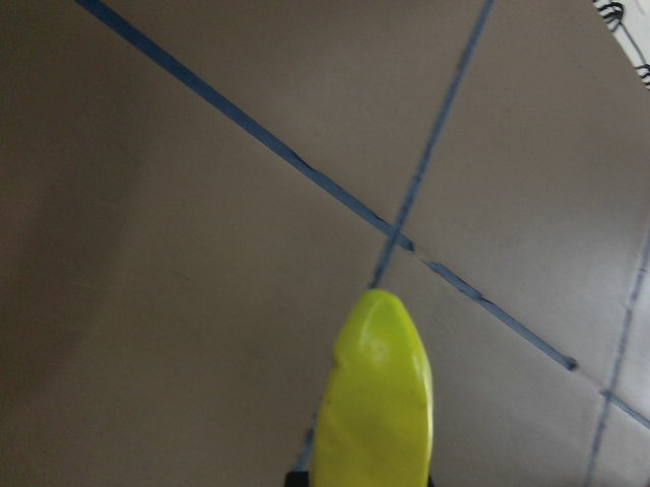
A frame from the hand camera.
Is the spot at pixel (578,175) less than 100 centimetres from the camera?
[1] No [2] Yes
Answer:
2
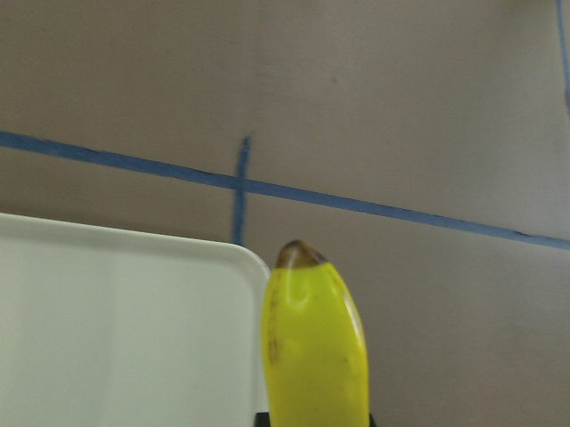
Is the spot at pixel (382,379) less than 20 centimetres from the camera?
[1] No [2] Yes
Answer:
1
